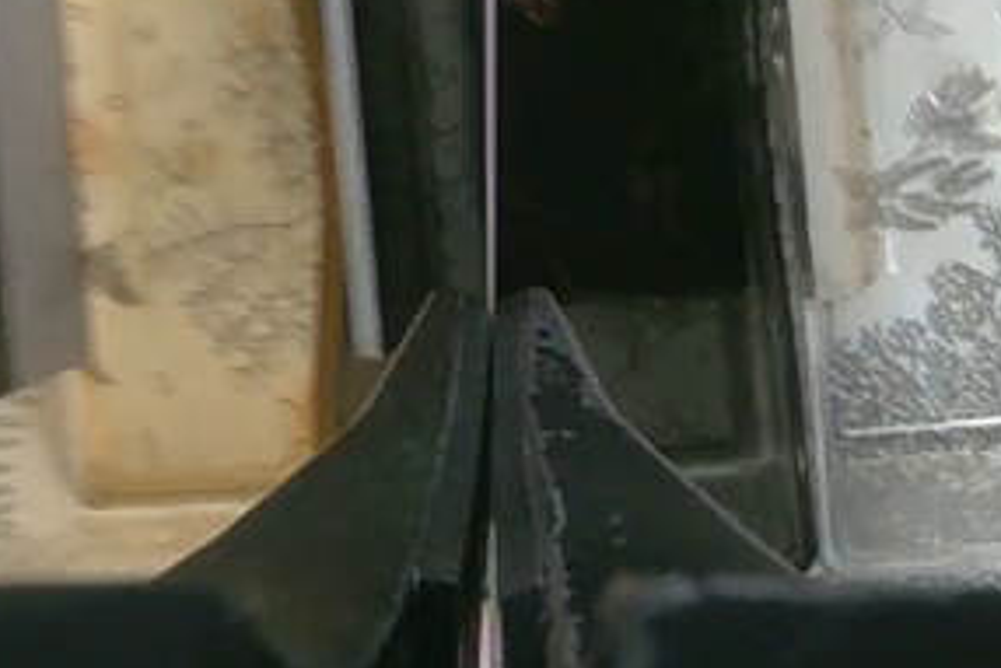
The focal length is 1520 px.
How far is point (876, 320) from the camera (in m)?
0.314
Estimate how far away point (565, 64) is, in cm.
31.6
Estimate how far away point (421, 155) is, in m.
0.315
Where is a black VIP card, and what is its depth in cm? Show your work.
Pixel: (624, 117)
Opposite edges: (491, 97), (746, 88)
Span in pixels = sqrt((746 - 491)^2 + (97 - 88)^2) = 255 px
Actual span: about 5.3 cm
Distance = focal length * actual span / span in pixels = 1520 * 5.3 / 255 = 31.6 cm
